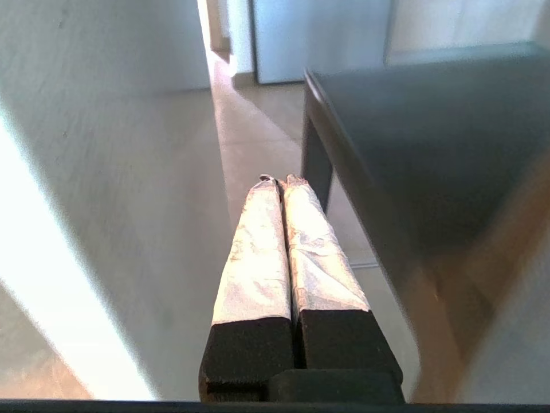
* **the spot at pixel <229, 76> vs the spot at pixel <298, 41> nearer:** The spot at pixel <298, 41>
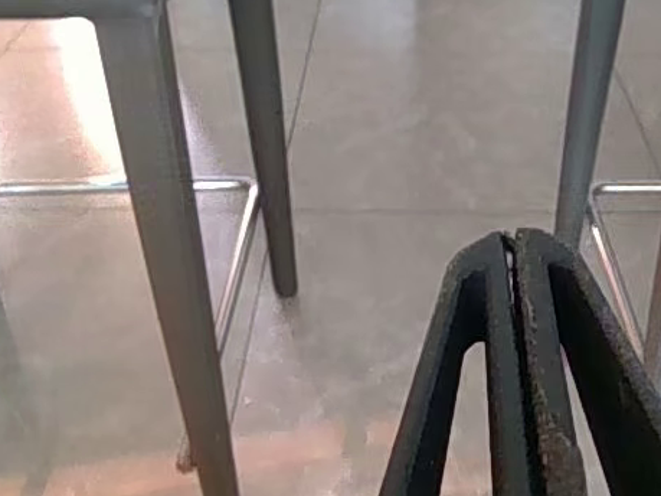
* **the spot at pixel <101, 368> vs the spot at pixel <313, 196> nearer:** The spot at pixel <101, 368>
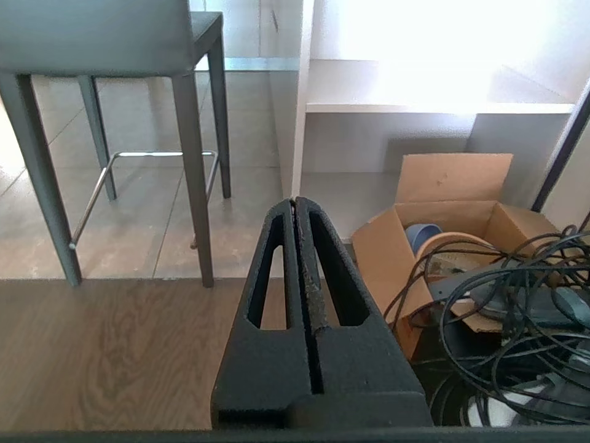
* **the spot at pixel <305, 101> vs the spot at pixel <75, 303> nearer:** The spot at pixel <305, 101>
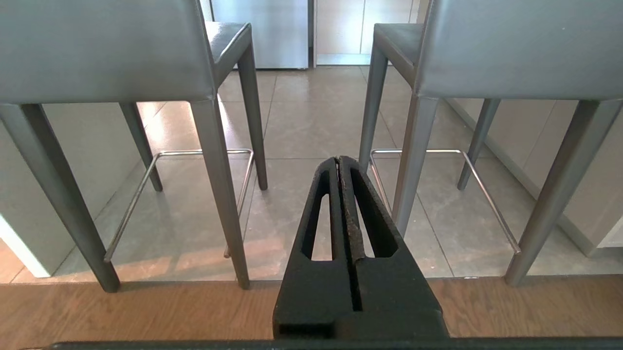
* **the spot at pixel <448, 17> vs the spot at pixel <109, 117> nearer:** The spot at pixel <448, 17>
